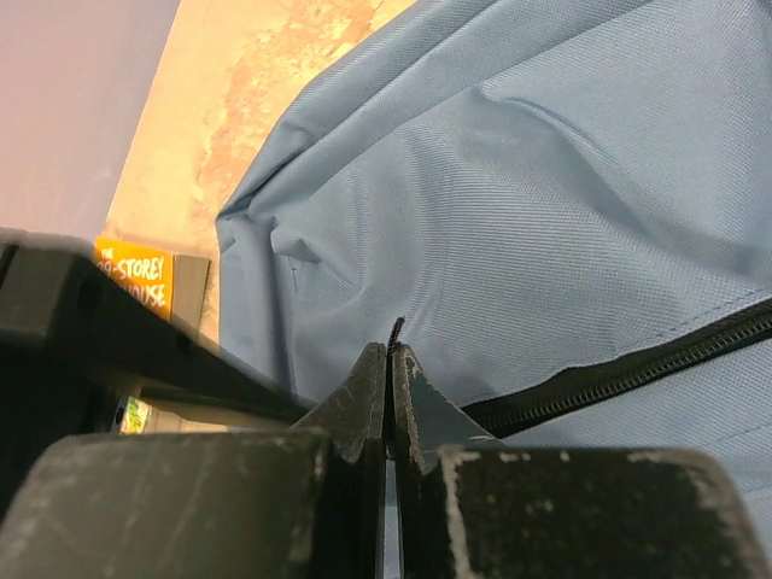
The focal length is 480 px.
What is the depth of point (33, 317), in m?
0.092
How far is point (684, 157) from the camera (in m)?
0.194
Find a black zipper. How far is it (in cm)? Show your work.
Position in the image: (639, 363)
Endpoints: (618, 357), (630, 390)
Apparent span = √((630 - 618)² + (390 - 357)²) = 35 px
Physical span ≈ 1.3 cm
Distance from the camera = focal length × physical span / apparent span = 480 × 1.3 / 35 = 17.8 cm
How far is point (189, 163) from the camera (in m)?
0.396
